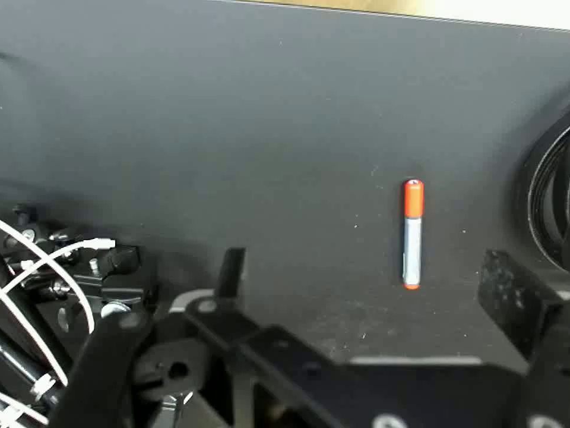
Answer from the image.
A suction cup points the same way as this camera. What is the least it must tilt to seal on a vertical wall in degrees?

~64°.

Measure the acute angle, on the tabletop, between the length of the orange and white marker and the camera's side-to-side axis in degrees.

~84°.

